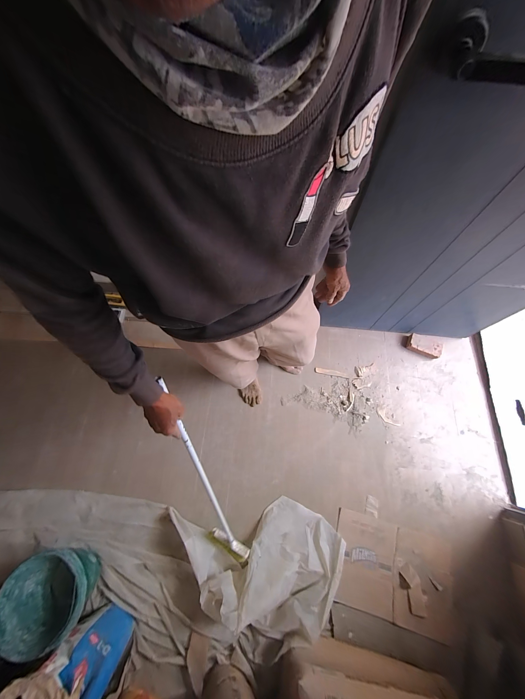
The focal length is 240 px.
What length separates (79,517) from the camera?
97.6cm

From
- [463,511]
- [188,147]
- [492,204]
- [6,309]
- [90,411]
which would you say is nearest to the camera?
[188,147]

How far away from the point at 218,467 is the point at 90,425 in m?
0.653

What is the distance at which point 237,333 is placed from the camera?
399 mm

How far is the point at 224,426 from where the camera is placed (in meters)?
1.117

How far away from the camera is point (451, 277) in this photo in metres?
0.838

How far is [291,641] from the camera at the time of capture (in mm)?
786

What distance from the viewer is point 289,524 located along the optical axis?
0.973m

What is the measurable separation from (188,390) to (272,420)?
44.4cm

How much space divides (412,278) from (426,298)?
16.0cm

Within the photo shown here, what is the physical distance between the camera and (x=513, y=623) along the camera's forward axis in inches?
31.90

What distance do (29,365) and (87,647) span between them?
118.3cm

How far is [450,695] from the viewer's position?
0.747 meters

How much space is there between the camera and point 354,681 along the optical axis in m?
0.699

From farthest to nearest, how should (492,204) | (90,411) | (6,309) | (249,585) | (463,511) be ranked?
(6,309) > (90,411) > (463,511) > (249,585) > (492,204)

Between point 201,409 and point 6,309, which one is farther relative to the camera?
point 6,309

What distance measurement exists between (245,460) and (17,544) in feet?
3.167

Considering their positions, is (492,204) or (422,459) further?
(422,459)

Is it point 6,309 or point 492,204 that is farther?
point 6,309

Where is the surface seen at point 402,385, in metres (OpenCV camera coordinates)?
(0.694, 0.177, 1.170)

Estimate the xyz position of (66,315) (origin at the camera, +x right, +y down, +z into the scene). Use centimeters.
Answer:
(-25.6, -4.4, 30.7)

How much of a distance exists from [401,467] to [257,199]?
125.0 cm

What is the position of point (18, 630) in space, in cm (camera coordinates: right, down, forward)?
(-79.0, 91.3, 76.3)
